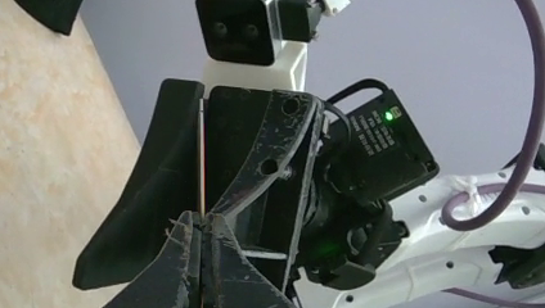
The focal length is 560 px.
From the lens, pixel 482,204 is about 18.1 inches away.
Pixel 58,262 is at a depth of 17.2 inches.
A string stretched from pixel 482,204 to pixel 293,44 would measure 9.5 inches.
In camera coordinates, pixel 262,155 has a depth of 10.0 inches.
